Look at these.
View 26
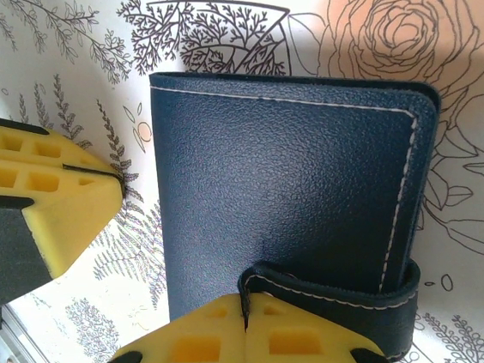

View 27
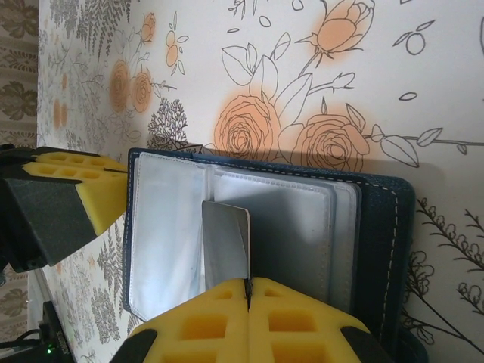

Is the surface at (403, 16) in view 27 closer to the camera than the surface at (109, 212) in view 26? Yes.
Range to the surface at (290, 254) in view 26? 8.5 centimetres.
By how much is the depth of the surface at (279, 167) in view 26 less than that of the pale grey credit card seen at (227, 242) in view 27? 3.5 centimetres.
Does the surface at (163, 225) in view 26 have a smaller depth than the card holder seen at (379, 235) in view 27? No.
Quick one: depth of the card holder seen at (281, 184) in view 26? 8.1 centimetres.
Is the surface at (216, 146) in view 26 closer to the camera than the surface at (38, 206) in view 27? Yes.
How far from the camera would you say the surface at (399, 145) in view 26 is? 6.4 centimetres.
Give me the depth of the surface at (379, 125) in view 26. 6.5 centimetres.
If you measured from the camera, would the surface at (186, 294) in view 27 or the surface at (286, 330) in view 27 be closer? The surface at (286, 330) in view 27.
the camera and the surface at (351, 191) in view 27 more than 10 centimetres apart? No.
